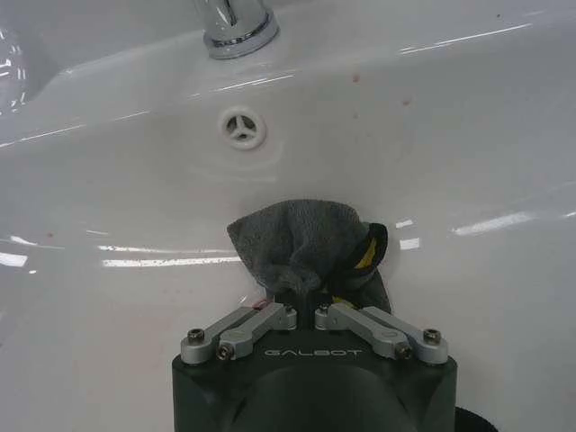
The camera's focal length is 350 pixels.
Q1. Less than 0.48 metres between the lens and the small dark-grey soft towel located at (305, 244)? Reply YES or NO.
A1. YES

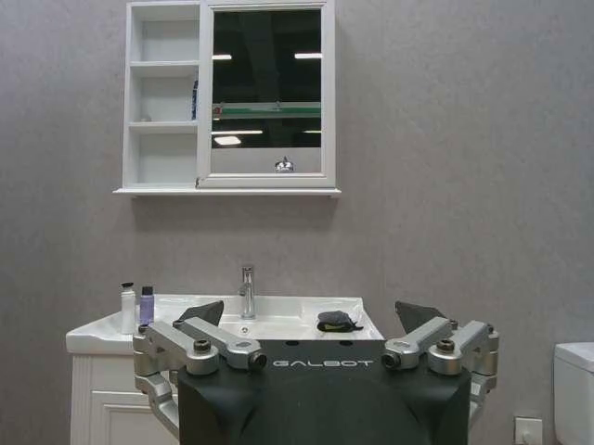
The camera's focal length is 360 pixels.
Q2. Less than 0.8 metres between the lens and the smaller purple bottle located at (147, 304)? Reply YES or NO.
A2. NO

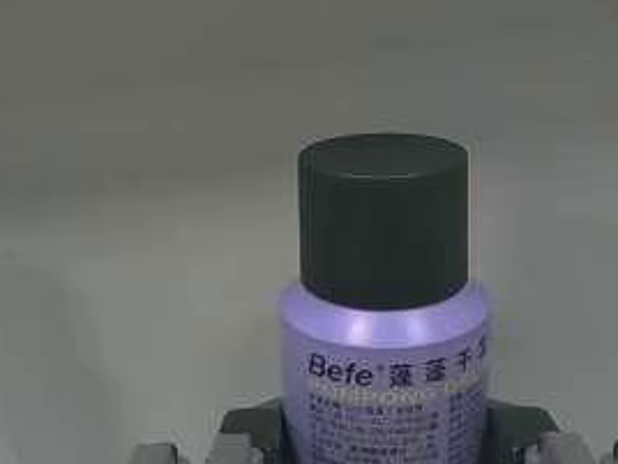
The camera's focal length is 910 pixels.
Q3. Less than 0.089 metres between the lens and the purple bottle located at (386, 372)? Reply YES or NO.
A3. NO

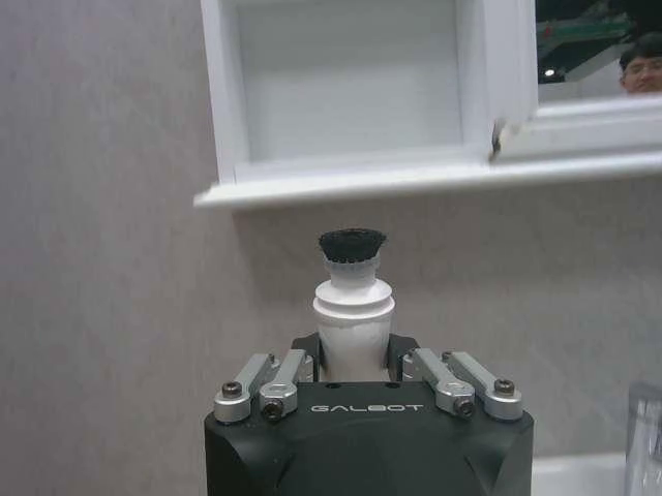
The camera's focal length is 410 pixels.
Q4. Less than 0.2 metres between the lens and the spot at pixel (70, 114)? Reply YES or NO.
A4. NO

